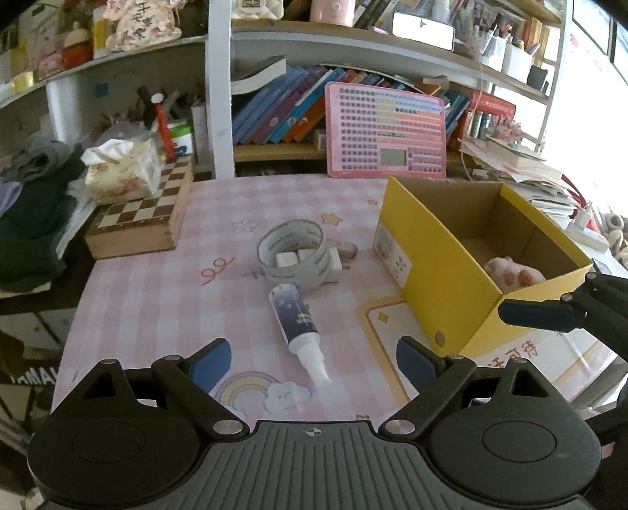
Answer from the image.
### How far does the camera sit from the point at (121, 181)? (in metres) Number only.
0.360

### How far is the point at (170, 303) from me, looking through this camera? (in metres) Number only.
0.326

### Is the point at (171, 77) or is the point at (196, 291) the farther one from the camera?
point at (171, 77)

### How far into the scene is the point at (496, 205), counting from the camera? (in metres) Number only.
0.438

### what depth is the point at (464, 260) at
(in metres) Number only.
0.249

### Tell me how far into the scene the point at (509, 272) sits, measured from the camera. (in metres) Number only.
0.327

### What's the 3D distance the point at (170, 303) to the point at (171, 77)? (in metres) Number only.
0.677

